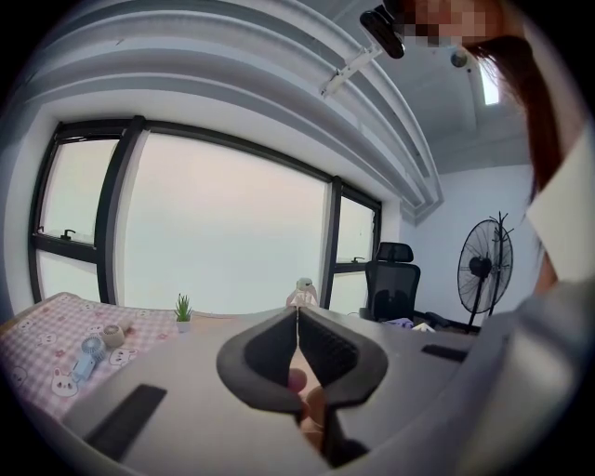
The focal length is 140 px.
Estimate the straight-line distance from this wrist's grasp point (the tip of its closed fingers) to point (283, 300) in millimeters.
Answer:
1110

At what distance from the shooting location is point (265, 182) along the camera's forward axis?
3.339 ft

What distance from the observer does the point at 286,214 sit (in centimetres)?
111.9

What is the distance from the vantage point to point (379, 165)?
1271mm

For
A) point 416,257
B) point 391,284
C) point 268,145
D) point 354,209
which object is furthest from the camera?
point 416,257

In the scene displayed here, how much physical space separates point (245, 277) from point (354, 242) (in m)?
1.218

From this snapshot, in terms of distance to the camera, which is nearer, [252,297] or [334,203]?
[252,297]

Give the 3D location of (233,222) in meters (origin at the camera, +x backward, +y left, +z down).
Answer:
(-0.904, 0.431, -0.100)

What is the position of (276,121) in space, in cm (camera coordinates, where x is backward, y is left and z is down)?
(-67.7, 12.0, -67.8)

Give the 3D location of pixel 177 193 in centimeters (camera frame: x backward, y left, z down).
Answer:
(-70.5, 75.7, -27.5)

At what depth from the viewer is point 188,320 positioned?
37.7cm

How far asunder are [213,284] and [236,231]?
0.393 m

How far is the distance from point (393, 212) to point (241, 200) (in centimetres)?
182.2

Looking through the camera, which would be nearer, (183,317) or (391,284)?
(183,317)

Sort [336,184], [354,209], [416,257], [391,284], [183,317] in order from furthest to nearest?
[416,257] → [354,209] → [336,184] → [391,284] → [183,317]

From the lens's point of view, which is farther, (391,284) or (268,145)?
(391,284)

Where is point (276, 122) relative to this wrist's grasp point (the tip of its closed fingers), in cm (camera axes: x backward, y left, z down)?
(-57.1, 12.9, -72.7)

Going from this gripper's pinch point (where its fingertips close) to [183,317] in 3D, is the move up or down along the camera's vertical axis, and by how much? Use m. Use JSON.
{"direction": "down", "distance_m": 0.226}

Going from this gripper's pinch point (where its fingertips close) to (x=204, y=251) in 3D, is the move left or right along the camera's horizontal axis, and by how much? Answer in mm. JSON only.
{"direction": "left", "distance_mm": 607}

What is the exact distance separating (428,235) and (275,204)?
2633mm

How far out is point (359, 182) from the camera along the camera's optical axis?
4.394ft

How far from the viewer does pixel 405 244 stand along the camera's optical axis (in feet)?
3.593

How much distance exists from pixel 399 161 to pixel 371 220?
827 mm

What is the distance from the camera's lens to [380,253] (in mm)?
1152

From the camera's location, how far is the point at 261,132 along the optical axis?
0.777m

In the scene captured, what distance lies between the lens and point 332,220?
1282mm

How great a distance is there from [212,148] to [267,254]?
87.2cm
